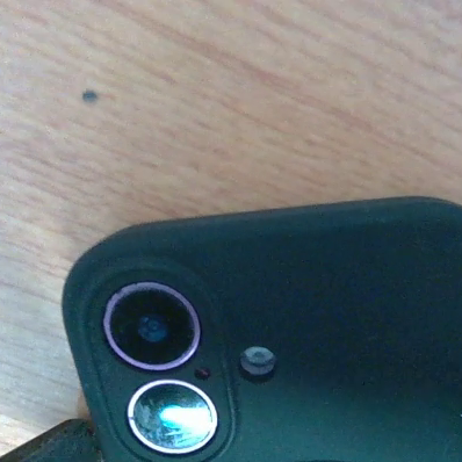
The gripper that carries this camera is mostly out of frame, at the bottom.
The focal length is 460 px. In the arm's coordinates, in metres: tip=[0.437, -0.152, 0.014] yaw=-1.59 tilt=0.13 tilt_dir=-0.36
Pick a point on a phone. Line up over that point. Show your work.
Phone: at (293, 368)
Where the gripper would land: (293, 446)
Gap right in the image: about 0.000 m
Gap up in the image: about 0.023 m
Image right, in the arm's axes = (cos(yaw), sin(yaw)) = (cos(-1.59), sin(-1.59)) = (-0.019, -1.000)
Image up, in the arm's axes = (-sin(yaw), cos(yaw)) = (1.000, -0.019)
Move = gap right * image right + gap up * image up = 0.000 * (-0.019, -1.000) + 0.023 * (1.000, -0.019) = (0.023, 0.000) m
Target = tip + move = (0.437, -0.152) + (0.023, 0.000) = (0.460, -0.152) m
Distance to move = sqrt(0.023^2 + 0.000^2) = 0.023 m
Lined up before the move (within 0.02 m)? 0.023 >= 0.02, so no
